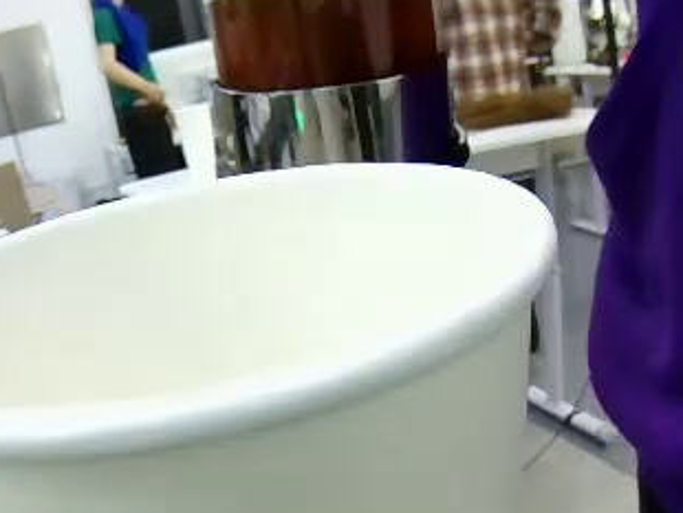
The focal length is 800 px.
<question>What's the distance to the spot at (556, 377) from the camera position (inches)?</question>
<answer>90.7 in</answer>
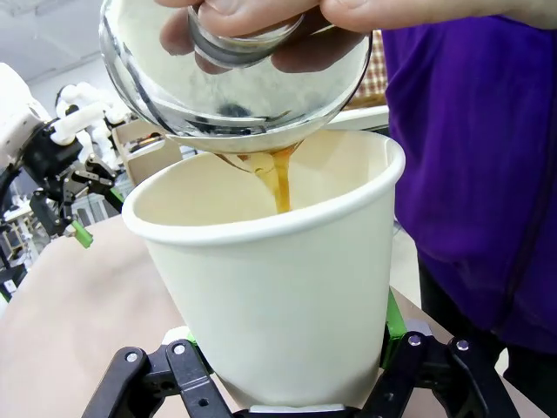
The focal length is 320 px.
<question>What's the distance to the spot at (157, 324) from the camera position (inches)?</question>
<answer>13.4 in</answer>
